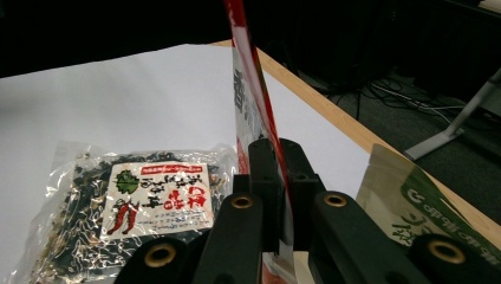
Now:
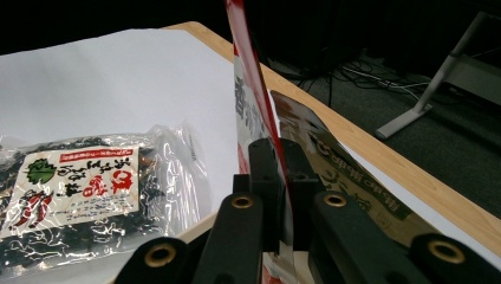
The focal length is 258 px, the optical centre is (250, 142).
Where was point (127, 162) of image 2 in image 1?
[198, 179]
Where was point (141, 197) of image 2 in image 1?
[214, 213]
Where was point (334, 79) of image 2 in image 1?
[363, 96]
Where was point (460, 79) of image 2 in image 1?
[496, 106]
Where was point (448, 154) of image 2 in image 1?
[479, 182]
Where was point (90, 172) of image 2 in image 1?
[168, 186]
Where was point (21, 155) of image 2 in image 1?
[107, 165]
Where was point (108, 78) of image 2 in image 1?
[169, 93]
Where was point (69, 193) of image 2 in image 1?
[152, 205]
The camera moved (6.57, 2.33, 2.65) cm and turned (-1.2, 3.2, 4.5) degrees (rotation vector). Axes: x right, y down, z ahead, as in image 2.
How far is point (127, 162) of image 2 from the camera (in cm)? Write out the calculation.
Match in image 1: (198, 179)
Lens distortion: small
Without the rotation = (198, 179) rotated by (1.2, -3.2, -4.5) degrees = (186, 179)
Disparity in x = 186 - 127 = 59 px
Pixels from centre = 186 - 250 = -64 px
Depth = (focal length × move right - pixels from centre × move ahead) / disparity = (258 × 6.57 - (-64) × 2.65) / 59 = (1695.06 - (-169.6)) / 59 = 1864.66 / 59 = 31.6 cm
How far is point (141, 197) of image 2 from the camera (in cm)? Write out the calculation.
Match in image 1: (214, 213)
Lens distortion: small
Without the rotation = (214, 213) rotated by (1.2, -3.2, -4.5) degrees = (205, 211)
Disparity in x = 205 - 141 = 64 px
Pixels from centre = 205 - 250 = -45 px
Depth = (focal length × move right - pixels from centre × move ahead) / disparity = (258 × 6.57 - (-45) × 2.65) / 64 = (1695.06 - (-119.25)) / 64 = 1814.31 / 64 = 28.3 cm
